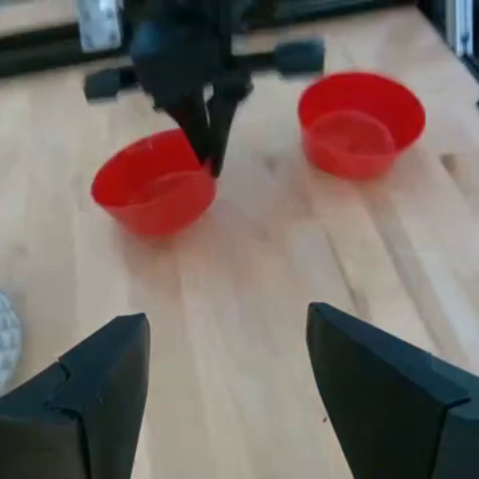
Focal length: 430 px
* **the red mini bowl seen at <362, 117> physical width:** 11.6 cm
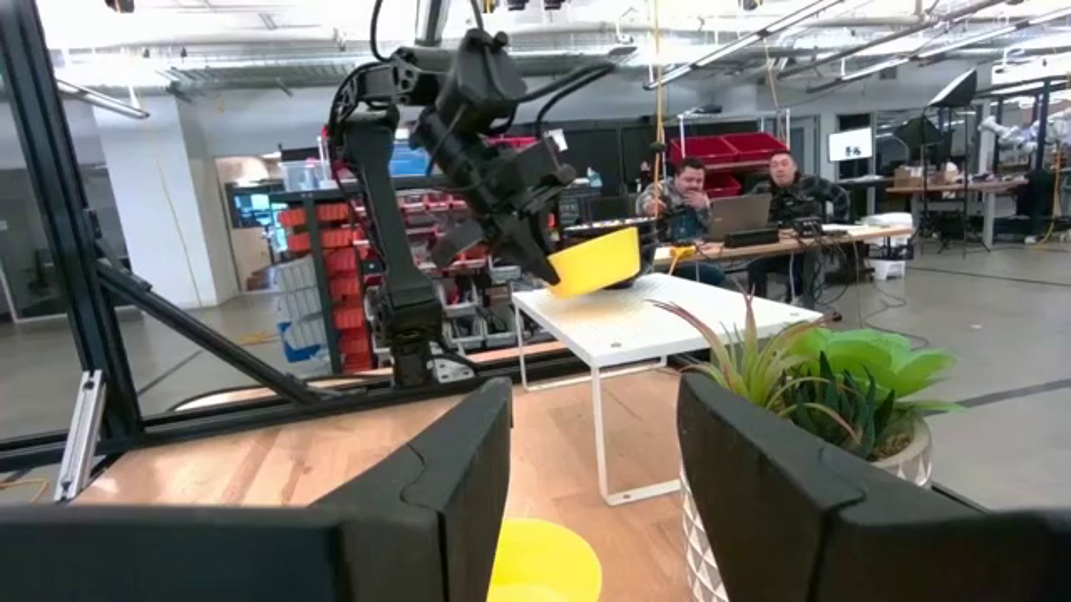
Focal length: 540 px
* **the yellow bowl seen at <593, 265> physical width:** 4.8 cm
